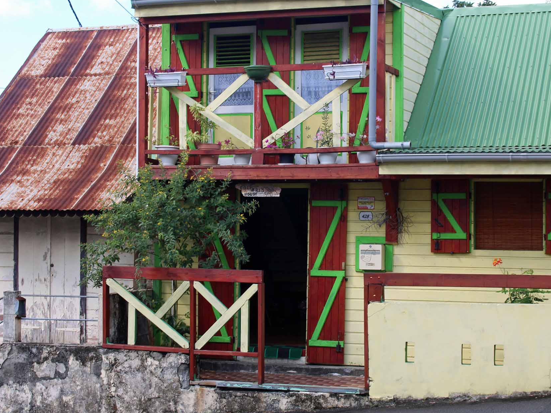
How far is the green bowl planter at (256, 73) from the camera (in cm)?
971.1
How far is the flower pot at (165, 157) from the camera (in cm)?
1014.8
